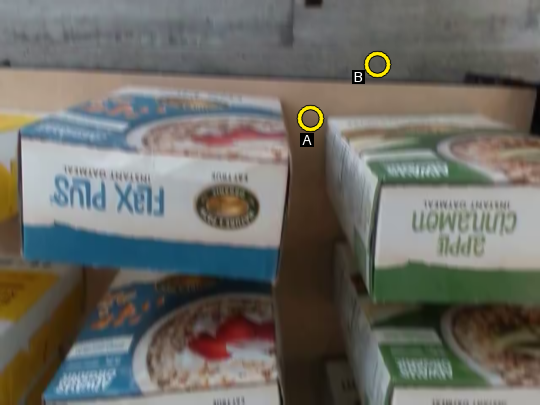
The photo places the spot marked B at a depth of 497 millimeters.
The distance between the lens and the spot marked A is 429 millimeters.
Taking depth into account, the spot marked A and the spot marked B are 116 millimeters apart.
